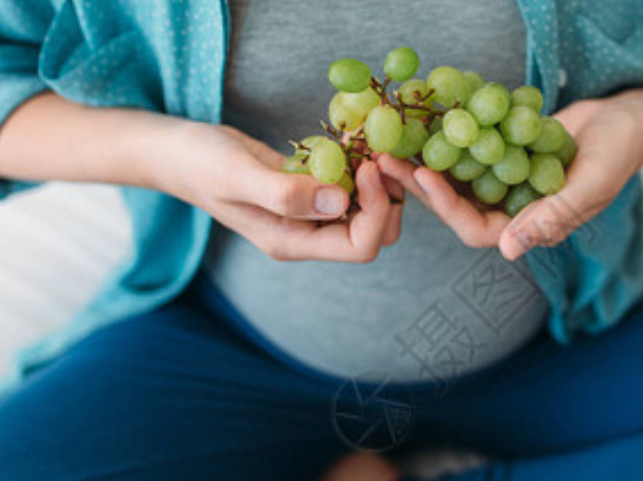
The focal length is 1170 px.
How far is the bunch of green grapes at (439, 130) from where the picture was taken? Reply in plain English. From the viewpoint of this photo, the bunch of green grapes at (439, 130) is 29.5 in away.
